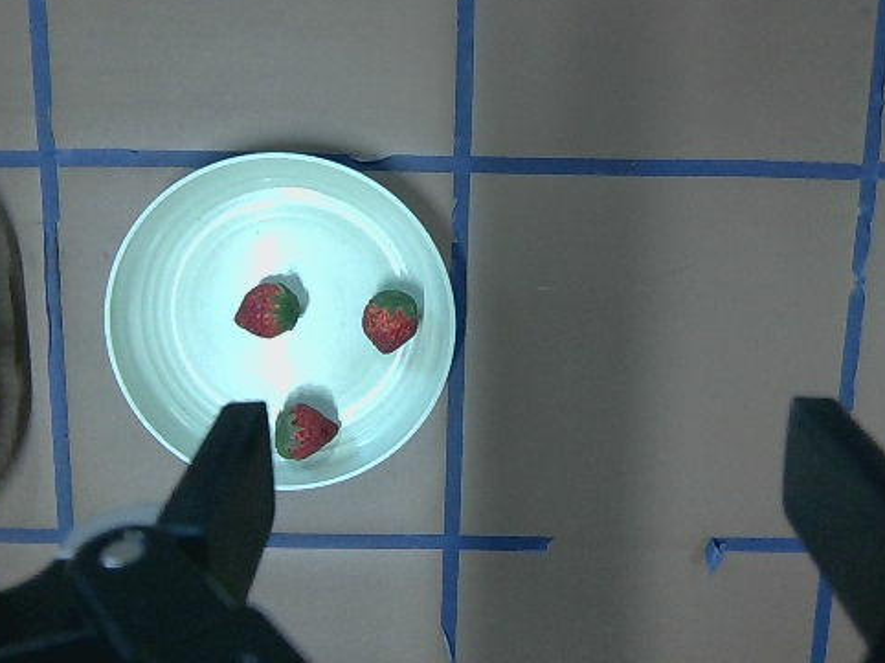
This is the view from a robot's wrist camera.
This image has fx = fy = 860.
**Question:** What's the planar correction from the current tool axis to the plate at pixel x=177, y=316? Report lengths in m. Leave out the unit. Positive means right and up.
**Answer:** [-0.186, -0.087]

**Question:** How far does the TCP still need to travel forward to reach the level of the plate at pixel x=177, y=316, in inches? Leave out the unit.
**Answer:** 12.8

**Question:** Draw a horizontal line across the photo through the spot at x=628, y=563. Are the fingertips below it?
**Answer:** no

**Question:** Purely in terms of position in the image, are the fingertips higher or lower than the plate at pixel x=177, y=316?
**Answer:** lower

